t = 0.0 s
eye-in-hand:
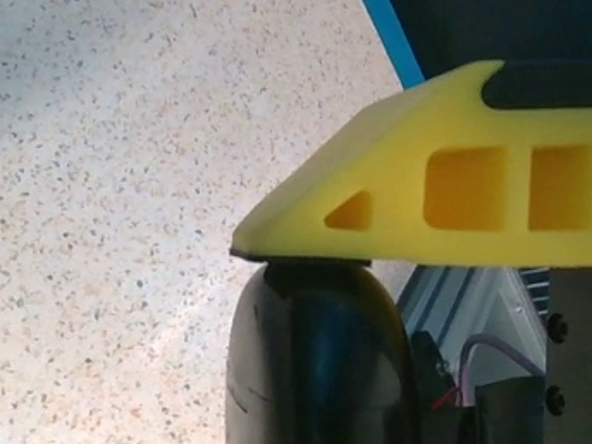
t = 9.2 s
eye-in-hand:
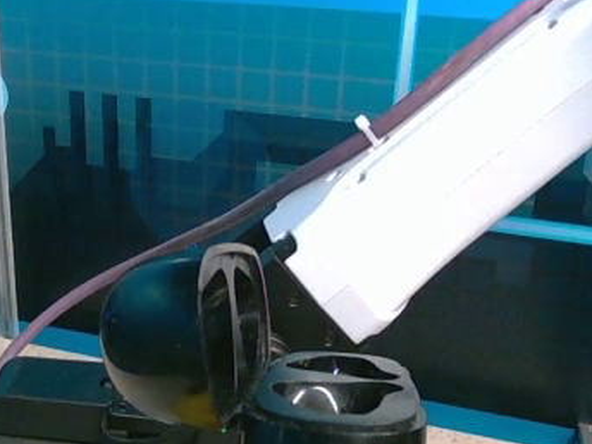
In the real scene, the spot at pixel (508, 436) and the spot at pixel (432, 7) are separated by 44.4 cm, point to point.
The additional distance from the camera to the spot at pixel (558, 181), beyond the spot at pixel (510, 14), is 37.9 cm.
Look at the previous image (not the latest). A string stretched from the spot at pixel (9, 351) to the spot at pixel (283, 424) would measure 22.8 cm.
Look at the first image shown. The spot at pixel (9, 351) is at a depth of 27.0 cm.
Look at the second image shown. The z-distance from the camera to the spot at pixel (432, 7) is 65.5 cm.
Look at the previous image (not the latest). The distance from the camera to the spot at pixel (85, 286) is 30.4 cm.
